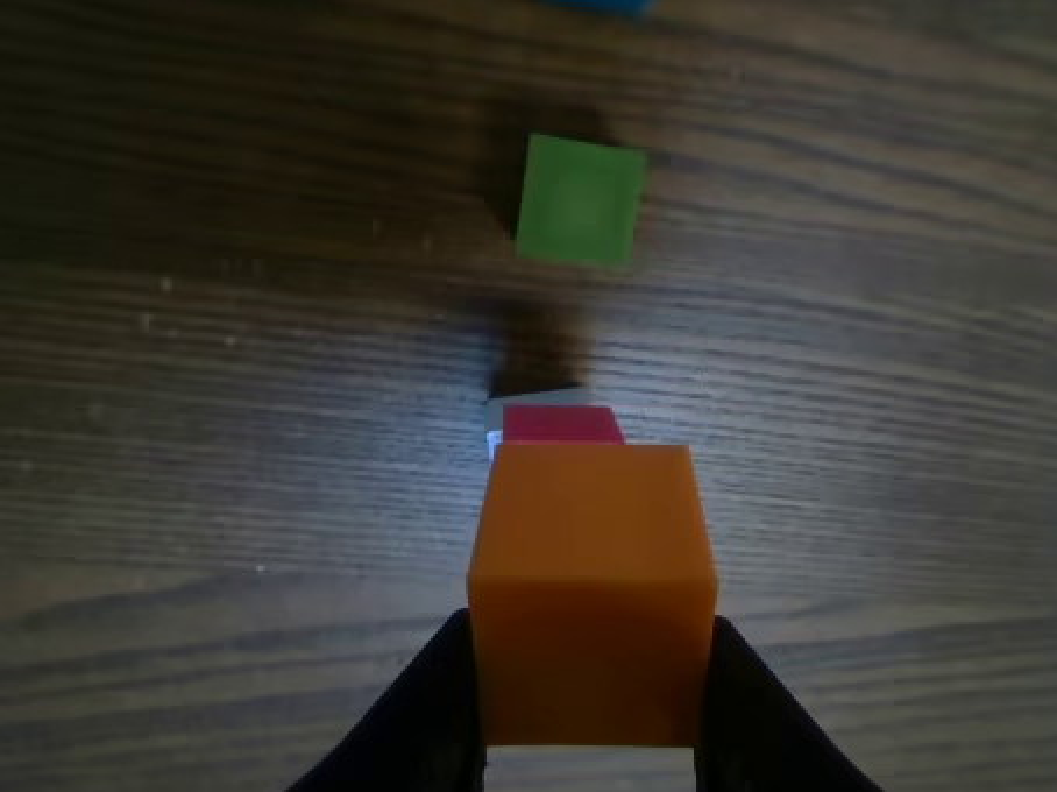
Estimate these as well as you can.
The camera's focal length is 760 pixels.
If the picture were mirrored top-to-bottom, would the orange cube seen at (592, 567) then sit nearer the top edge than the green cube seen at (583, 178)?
Yes.

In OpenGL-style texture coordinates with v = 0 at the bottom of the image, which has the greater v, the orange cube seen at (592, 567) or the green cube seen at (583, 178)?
The green cube.

